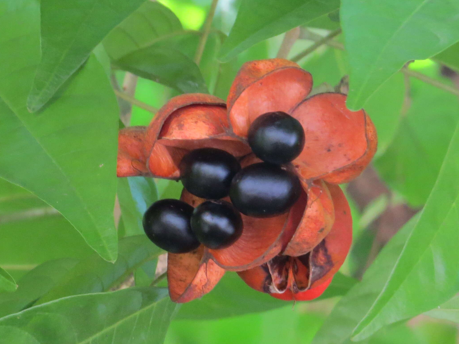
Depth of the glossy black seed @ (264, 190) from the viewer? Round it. 12 inches.
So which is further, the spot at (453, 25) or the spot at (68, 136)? The spot at (68, 136).
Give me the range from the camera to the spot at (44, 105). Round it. 12 inches.
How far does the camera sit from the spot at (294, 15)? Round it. 12 inches.
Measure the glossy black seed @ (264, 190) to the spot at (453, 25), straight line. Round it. 3 inches.
